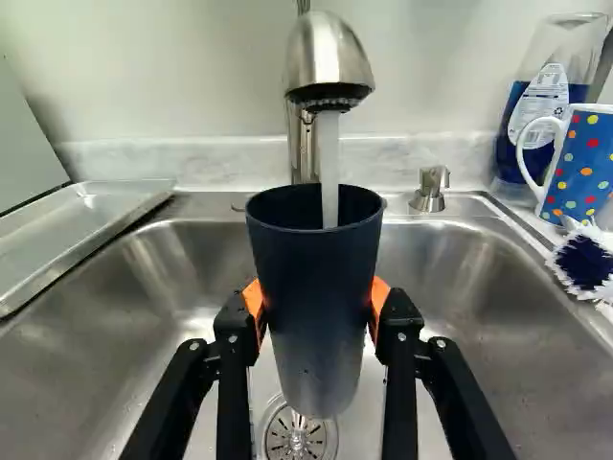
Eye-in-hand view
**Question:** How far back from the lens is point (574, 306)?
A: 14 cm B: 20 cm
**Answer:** B: 20 cm

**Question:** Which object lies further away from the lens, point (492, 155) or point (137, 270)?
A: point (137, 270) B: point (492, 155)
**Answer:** B: point (492, 155)

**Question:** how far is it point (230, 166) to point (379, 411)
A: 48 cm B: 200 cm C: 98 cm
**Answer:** A: 48 cm

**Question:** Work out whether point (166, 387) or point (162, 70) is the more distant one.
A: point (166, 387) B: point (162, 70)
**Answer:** B: point (162, 70)

